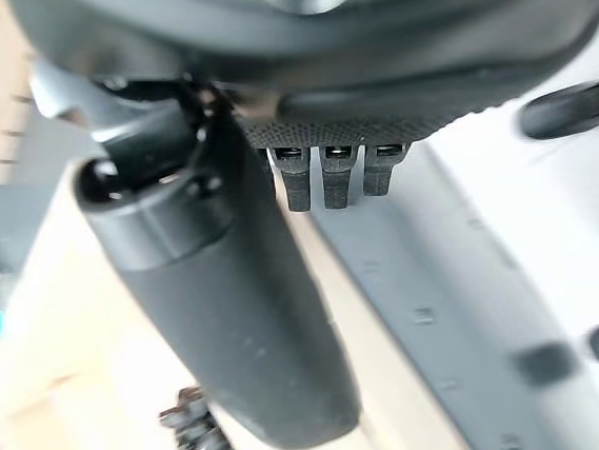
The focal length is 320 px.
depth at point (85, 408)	14.8 inches.
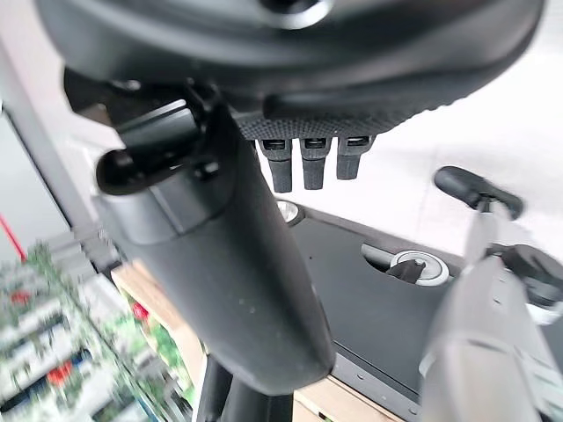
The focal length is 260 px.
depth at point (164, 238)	2.1 inches.
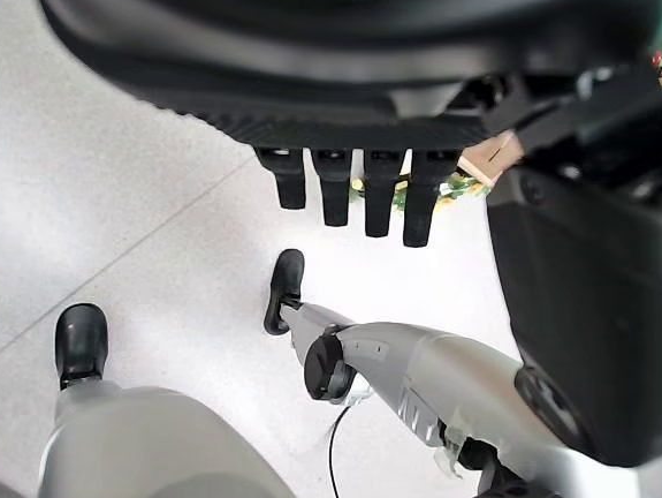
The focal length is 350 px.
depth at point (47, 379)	21.1 inches.
